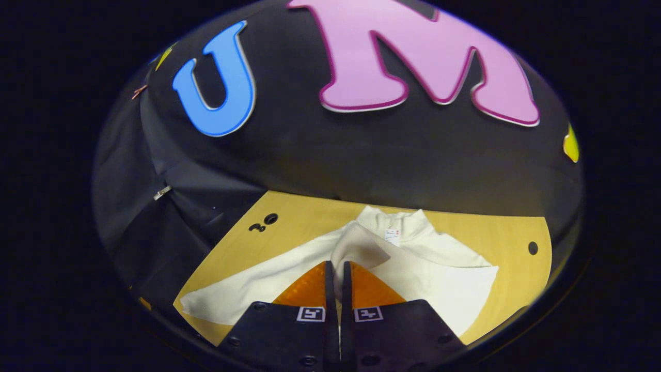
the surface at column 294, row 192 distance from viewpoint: 58.7 centimetres
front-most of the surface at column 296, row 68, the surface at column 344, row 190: the surface at column 296, row 68
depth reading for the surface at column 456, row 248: 28.7 centimetres
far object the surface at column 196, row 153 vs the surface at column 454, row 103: the surface at column 196, row 153
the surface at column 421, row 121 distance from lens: 20.8 centimetres
